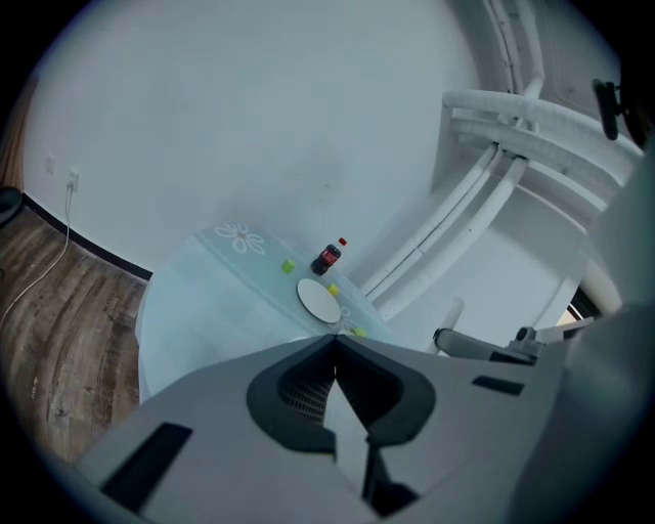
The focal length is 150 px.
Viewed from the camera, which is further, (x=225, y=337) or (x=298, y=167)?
(x=298, y=167)

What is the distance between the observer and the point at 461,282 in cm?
65.4

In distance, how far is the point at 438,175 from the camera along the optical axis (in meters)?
0.899

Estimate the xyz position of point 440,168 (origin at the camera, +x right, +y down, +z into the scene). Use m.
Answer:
(0.797, -0.677, 0.869)

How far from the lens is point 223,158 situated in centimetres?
47.1

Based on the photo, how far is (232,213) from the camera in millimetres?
617

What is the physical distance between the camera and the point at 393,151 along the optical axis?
70.7cm

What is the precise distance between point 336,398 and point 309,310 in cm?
19.4

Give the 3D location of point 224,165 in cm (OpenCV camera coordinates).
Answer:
(-42.0, -38.9, 48.9)

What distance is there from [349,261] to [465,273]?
28.11 inches

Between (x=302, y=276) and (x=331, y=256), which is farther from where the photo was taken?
(x=331, y=256)

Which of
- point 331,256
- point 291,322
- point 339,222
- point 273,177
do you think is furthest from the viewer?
point 339,222

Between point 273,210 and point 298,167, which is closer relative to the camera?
point 298,167

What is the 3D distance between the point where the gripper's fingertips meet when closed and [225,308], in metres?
0.200

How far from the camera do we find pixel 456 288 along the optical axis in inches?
25.98

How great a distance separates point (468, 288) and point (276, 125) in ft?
3.751

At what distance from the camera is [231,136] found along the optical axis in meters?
0.435

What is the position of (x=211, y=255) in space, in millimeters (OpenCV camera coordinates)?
(-236, -14, 264)

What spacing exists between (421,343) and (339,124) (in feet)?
3.696

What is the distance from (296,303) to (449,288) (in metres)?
0.778

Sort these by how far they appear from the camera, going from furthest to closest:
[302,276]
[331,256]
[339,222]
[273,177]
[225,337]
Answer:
[339,222] → [273,177] → [331,256] → [302,276] → [225,337]

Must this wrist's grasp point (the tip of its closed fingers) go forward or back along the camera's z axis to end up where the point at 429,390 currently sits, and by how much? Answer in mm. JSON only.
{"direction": "back", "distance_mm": 70}

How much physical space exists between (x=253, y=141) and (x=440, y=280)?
109.0cm

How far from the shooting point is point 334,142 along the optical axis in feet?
1.952

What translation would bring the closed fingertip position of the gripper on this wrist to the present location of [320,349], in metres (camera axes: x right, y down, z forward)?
(-0.013, 0.000, -0.023)

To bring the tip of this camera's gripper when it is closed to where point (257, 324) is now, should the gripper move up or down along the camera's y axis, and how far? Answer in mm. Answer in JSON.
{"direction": "down", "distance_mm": 51}

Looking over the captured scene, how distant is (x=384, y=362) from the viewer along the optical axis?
6.5cm
